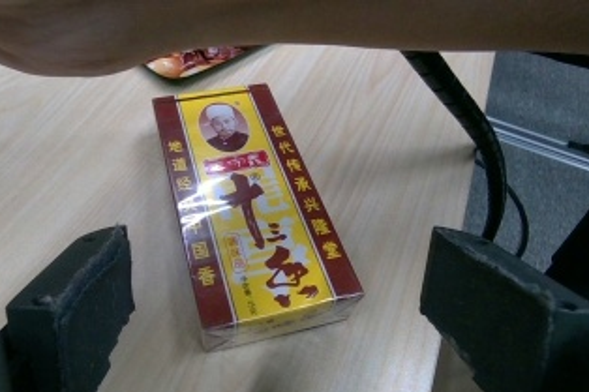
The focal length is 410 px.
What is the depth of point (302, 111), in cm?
23.0
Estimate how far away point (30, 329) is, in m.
0.065
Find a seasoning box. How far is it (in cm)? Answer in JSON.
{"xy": [276, 286], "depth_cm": 14.2}
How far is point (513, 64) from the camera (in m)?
1.384
